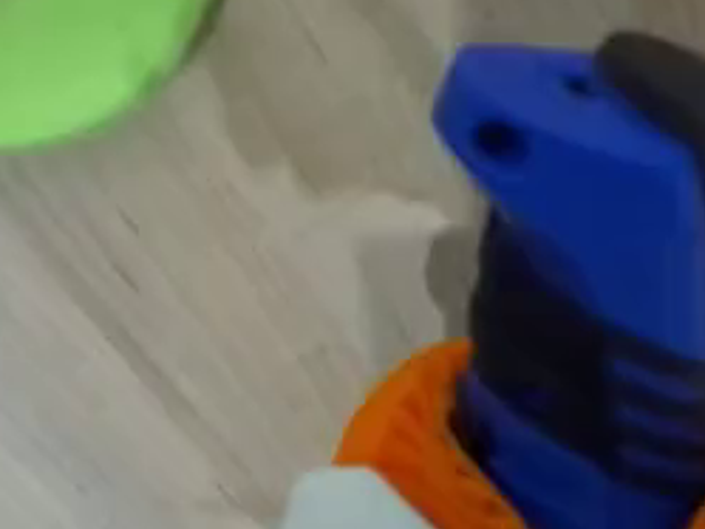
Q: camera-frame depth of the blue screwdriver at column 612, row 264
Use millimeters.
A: 149 mm
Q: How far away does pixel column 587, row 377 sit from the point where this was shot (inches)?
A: 6.1 in
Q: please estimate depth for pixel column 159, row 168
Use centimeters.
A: 22.7 cm
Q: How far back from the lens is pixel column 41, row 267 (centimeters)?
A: 24.1 cm
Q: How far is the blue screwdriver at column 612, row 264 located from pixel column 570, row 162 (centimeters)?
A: 1.6 cm
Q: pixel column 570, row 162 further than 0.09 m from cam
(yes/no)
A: Yes
